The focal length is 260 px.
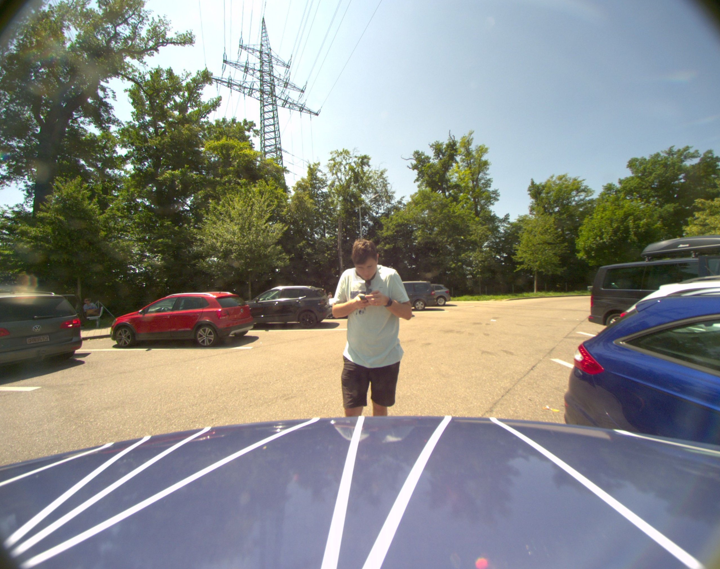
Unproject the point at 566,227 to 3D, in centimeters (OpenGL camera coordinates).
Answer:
(2924, 800, -3611)

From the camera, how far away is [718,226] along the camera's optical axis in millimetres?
13326

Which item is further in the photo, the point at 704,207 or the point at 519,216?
the point at 519,216

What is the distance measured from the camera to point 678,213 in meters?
45.8

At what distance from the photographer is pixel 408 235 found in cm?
3182

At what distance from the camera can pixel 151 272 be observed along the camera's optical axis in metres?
20.0

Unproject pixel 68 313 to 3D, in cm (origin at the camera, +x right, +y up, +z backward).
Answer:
(-662, -67, -588)

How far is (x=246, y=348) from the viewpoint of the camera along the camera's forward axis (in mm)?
7197

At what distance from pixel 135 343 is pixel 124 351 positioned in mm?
387

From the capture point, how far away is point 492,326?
9371mm

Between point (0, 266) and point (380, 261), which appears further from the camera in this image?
point (380, 261)

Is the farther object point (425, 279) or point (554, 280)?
point (554, 280)

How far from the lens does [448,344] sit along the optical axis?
6986 mm

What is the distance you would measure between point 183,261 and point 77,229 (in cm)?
908

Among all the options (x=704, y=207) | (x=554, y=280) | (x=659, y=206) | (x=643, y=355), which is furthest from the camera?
(x=659, y=206)

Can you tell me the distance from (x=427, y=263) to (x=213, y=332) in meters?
23.2

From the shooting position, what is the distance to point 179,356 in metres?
6.57

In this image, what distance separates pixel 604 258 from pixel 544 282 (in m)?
9.55

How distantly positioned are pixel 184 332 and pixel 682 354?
8505 mm

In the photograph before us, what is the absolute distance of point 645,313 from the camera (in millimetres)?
3619

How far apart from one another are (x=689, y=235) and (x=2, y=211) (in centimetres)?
4485

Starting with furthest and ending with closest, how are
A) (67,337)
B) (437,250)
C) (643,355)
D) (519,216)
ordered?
1. (519,216)
2. (437,250)
3. (67,337)
4. (643,355)

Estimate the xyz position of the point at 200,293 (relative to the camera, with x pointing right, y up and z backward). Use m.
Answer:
(-12.83, -0.75, -20.82)
